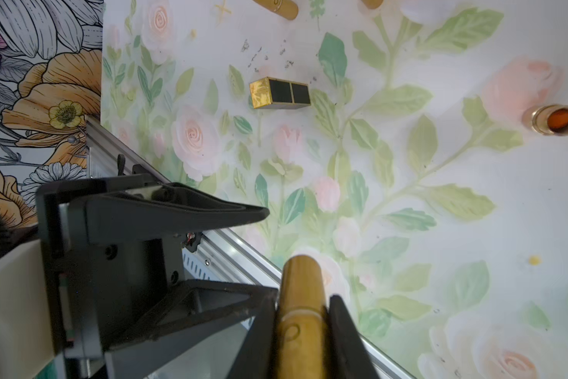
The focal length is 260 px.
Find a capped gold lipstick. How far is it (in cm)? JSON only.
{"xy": [300, 277], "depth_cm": 10.3}
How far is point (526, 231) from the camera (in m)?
0.213
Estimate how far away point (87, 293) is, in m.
0.121
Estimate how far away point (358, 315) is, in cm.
30.4
